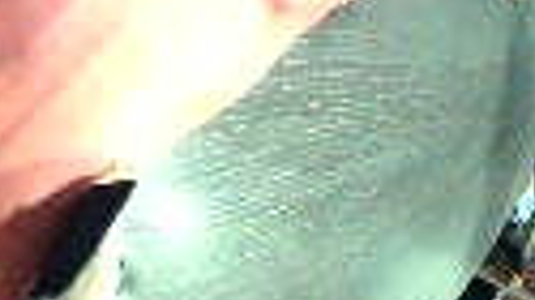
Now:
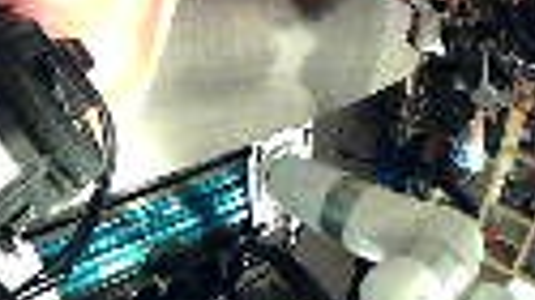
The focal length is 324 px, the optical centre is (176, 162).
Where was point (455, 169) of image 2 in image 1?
[508, 223]
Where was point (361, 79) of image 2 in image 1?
[484, 256]
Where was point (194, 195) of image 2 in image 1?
out of view
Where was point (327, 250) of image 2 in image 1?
hidden
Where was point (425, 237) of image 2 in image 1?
out of view
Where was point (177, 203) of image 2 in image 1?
out of view
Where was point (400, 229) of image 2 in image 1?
out of view
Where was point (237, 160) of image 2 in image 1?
out of view
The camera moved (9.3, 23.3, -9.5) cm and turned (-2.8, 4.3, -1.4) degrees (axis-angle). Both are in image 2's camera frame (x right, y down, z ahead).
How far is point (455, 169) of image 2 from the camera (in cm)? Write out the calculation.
In image 1: (508, 223)
Lens distortion: too large to triangulate
Depth ≈ 126.3 cm
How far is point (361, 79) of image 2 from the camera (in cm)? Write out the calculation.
In image 1: (484, 256)
Lens distortion: too large to triangulate
Depth ≈ 42.3 cm
